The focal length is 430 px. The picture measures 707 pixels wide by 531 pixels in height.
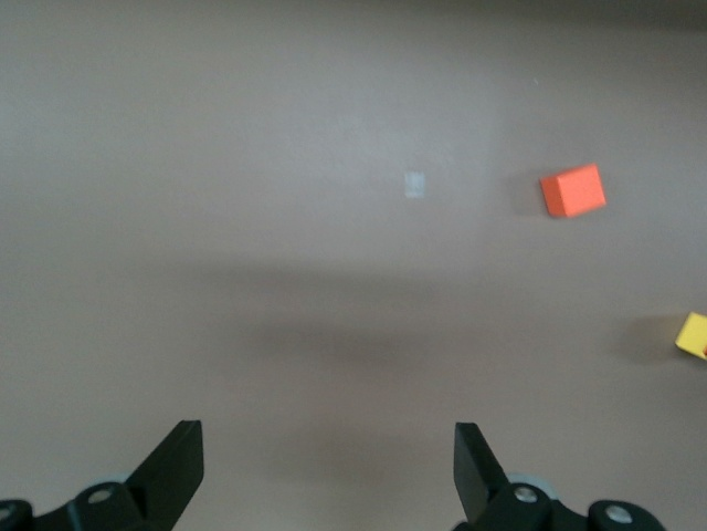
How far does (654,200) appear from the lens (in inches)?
21.73

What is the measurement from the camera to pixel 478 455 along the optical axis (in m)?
0.125

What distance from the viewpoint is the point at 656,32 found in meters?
0.516

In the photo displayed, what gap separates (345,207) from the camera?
0.548 m

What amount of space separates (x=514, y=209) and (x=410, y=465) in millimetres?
384

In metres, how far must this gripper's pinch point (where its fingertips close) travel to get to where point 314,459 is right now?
0.493

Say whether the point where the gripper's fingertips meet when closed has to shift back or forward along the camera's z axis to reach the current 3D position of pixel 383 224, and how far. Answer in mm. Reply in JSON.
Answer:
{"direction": "forward", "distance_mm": 388}

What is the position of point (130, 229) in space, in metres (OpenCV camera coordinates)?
(-0.291, -0.052, 0.548)

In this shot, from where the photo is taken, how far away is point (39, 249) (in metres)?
0.551

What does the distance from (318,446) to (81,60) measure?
582 mm

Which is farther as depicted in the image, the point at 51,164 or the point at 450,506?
the point at 450,506

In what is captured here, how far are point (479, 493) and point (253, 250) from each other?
47.6 cm

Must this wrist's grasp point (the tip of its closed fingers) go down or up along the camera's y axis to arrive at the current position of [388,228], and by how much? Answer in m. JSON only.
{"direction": "up", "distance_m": 0.116}

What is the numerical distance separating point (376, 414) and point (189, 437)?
0.488 metres

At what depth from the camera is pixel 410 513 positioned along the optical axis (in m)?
0.625

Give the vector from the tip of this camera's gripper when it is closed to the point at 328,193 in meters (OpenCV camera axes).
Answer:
(-0.026, -0.160, 0.380)

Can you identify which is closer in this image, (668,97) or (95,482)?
(668,97)

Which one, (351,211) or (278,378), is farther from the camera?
(278,378)

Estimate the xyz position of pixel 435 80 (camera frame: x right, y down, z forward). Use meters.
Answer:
(0.096, -0.232, 0.522)

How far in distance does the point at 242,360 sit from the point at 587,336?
472 mm

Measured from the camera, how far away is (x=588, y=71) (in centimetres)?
52.2

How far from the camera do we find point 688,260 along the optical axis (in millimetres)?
567

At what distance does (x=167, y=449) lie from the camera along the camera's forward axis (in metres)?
0.126

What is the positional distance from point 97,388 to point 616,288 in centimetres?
72.1

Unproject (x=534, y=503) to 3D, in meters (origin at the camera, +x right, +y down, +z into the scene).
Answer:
(0.042, 0.055, 0.100)
